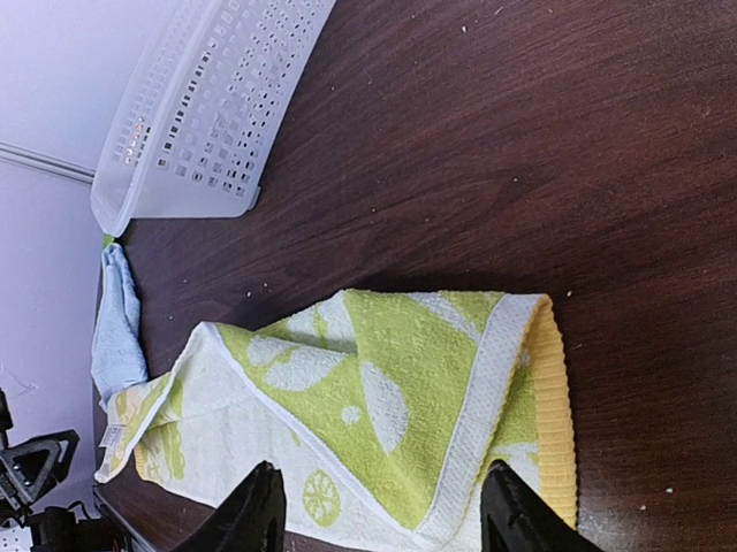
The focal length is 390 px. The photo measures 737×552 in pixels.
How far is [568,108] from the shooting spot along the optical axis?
0.481 feet

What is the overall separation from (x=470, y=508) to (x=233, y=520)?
0.114 meters

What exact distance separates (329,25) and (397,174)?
0.605 ft

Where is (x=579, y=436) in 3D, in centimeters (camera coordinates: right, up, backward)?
(7.6, -6.0, -12.2)

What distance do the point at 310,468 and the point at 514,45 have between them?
10.04 inches

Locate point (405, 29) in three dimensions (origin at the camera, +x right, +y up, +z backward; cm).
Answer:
(2.1, 16.1, -22.3)

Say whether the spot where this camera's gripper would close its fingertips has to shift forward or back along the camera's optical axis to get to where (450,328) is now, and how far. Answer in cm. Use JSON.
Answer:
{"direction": "forward", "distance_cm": 5.2}

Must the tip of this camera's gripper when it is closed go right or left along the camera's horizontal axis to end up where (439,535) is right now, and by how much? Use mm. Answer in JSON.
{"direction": "right", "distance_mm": 26}

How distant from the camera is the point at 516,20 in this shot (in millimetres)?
170

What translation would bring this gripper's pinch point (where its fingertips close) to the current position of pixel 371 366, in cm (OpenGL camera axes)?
(-0.3, 1.6, -6.6)

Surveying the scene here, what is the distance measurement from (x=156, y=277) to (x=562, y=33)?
0.470m

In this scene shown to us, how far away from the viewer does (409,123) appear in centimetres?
20.5

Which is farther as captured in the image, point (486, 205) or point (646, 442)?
point (486, 205)

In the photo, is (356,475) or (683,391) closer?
(683,391)

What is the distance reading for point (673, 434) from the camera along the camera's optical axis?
0.326 ft

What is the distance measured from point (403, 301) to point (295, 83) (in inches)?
8.47

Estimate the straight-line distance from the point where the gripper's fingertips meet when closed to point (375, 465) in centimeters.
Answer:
8.3

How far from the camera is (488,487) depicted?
0.086m

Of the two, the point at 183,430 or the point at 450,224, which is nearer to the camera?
the point at 450,224

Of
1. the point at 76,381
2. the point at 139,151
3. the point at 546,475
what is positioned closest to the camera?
the point at 546,475

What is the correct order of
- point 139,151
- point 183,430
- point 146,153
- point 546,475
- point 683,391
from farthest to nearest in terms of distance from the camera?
point 139,151 → point 183,430 → point 146,153 → point 546,475 → point 683,391

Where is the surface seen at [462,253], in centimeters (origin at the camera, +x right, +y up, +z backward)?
(3.9, 0.9, -17.1)

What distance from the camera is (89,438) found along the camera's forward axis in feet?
2.031

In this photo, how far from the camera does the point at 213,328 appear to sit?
23.0 centimetres

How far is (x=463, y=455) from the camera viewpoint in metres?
0.139

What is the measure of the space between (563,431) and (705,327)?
2.53 inches

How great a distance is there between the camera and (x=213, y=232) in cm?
33.6
